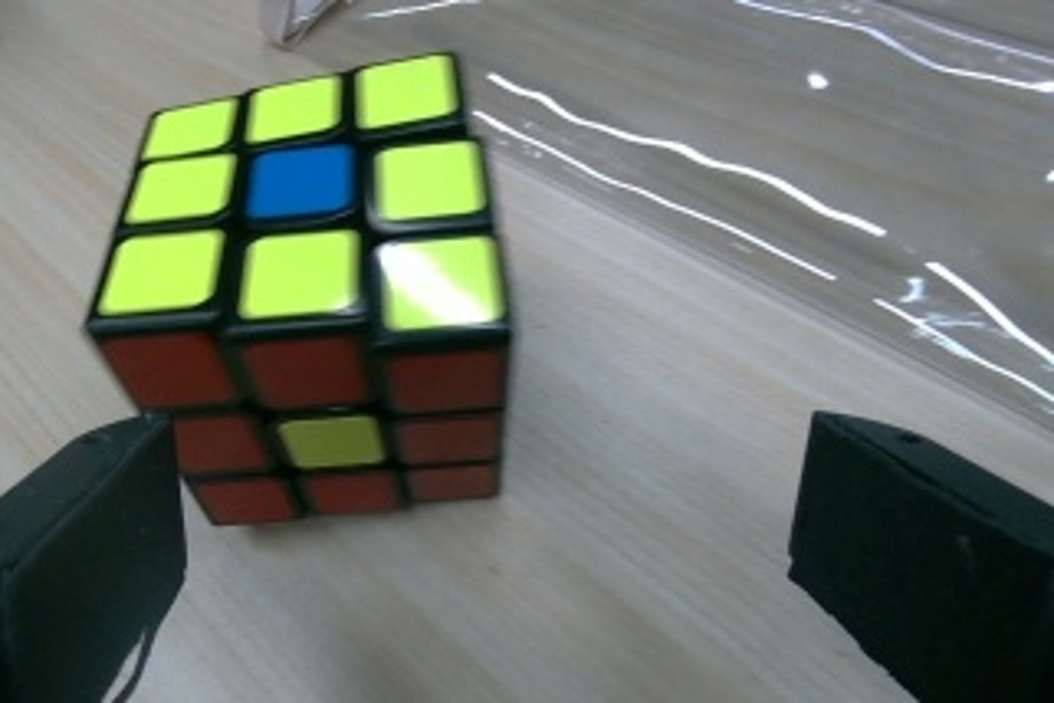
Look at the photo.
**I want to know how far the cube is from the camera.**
Roughly 9.7cm.

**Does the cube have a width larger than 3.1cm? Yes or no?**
Yes.

